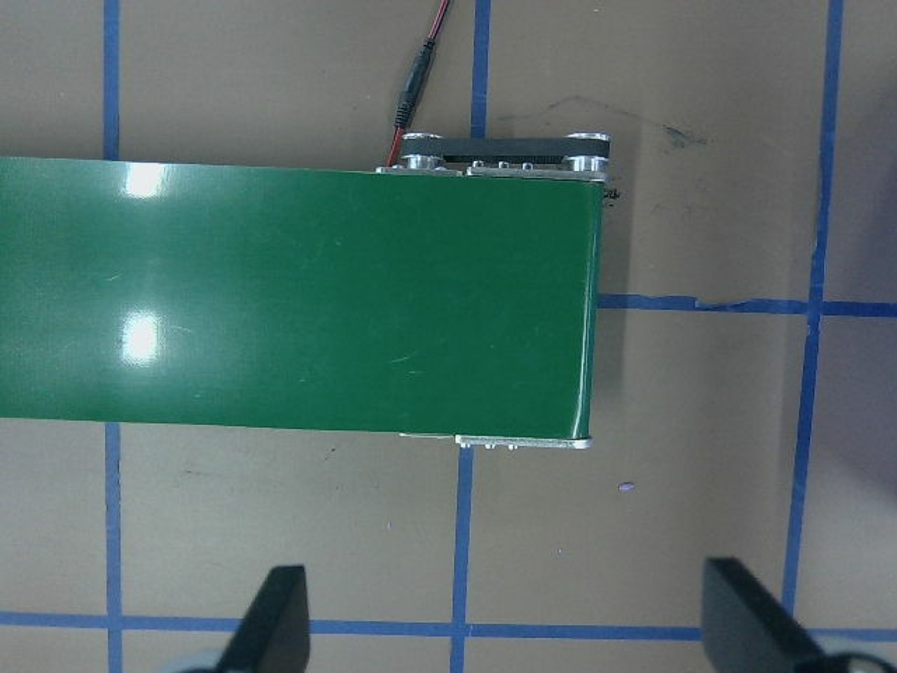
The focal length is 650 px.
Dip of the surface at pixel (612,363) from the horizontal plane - 0°
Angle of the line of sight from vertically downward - 6°
